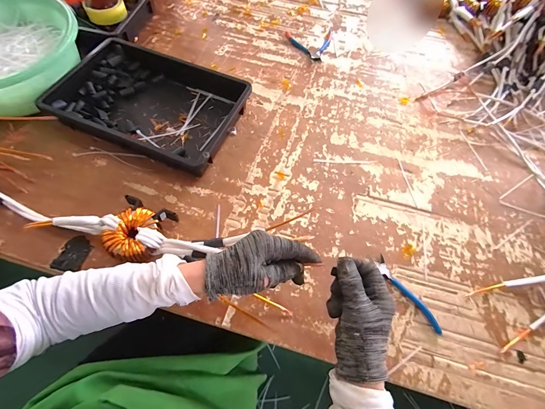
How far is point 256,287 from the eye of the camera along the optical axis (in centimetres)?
31.2

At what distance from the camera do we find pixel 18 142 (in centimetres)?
54.7

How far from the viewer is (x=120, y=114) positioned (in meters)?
0.610

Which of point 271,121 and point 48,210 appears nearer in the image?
point 48,210

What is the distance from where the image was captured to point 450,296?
1.550 feet

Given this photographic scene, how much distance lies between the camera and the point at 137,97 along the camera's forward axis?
63.3 cm

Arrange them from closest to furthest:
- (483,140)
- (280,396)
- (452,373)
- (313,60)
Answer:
(452,373) < (483,140) < (313,60) < (280,396)

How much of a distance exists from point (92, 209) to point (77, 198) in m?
0.046

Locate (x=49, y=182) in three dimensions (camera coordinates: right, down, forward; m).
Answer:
(-0.428, -0.042, 0.526)

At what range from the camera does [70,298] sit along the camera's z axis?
309 mm

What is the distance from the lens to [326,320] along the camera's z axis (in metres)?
0.445

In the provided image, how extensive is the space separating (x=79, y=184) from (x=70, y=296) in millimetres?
301

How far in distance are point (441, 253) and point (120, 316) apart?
52.8cm

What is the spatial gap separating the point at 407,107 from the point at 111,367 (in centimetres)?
81.2

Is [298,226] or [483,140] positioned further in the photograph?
[483,140]

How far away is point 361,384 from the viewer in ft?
0.928

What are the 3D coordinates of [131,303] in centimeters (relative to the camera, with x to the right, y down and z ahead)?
(-16.5, 11.6, 32.1)

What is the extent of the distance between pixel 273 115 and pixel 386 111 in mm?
276

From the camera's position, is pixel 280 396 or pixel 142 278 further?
pixel 280 396

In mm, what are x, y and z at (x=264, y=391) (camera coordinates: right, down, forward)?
(-30, 684, 1003)

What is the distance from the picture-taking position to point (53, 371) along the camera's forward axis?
1.622 feet

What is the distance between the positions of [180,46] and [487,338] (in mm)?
929

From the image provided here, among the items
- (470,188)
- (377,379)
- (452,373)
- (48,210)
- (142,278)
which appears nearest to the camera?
(377,379)
